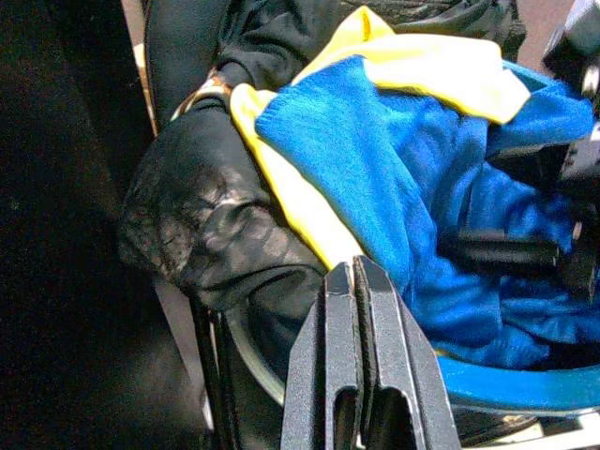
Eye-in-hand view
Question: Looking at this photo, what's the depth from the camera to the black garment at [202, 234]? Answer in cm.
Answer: The camera is separated from the black garment at [202, 234] by 16 centimetres.

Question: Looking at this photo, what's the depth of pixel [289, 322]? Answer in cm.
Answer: The camera is separated from pixel [289, 322] by 15 centimetres.

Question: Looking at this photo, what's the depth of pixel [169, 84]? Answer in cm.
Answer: The camera is separated from pixel [169, 84] by 34 centimetres.

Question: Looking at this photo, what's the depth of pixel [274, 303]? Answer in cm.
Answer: The camera is separated from pixel [274, 303] by 15 centimetres.

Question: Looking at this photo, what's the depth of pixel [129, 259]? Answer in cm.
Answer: The camera is separated from pixel [129, 259] by 24 centimetres.

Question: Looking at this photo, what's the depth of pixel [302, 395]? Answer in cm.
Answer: The camera is separated from pixel [302, 395] by 7 centimetres.

